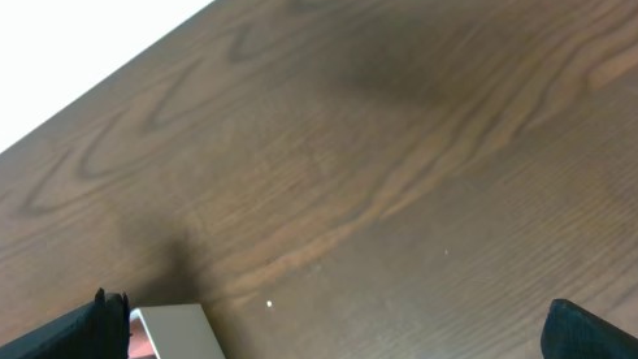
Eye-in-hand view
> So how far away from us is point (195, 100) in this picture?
509 mm
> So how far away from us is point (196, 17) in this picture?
542 mm
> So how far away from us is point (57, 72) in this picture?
543 mm
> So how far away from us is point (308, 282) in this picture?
412 mm
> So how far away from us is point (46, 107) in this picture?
576 mm
